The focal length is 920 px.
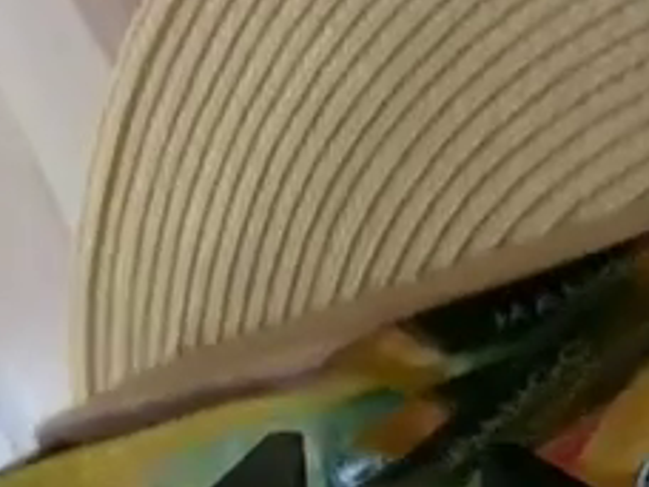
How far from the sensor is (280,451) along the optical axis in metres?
0.098

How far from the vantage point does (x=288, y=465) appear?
9.5cm

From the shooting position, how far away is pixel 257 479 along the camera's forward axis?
0.292 feet

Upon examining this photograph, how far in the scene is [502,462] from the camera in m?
0.099
